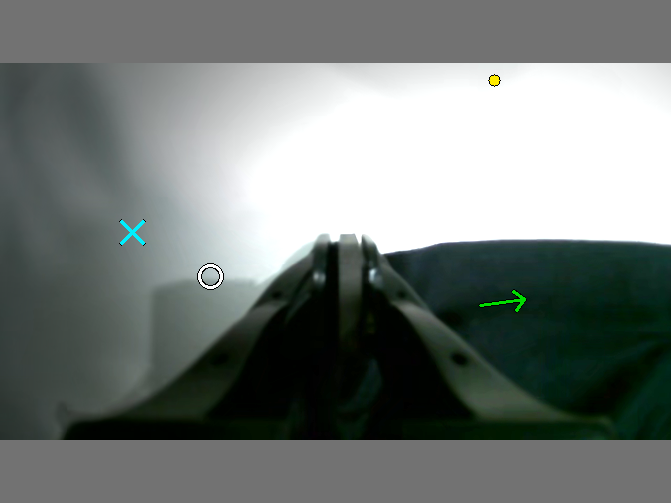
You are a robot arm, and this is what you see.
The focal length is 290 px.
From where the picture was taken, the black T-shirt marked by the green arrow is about 5.0 in away.
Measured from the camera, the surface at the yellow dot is 5.3 in away.
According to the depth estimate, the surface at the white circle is 5.1 in from the camera.
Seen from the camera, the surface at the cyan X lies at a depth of 5.2 in.
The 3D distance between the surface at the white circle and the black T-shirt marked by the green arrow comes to 5.6 in.
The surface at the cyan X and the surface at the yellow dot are 7.3 in apart.
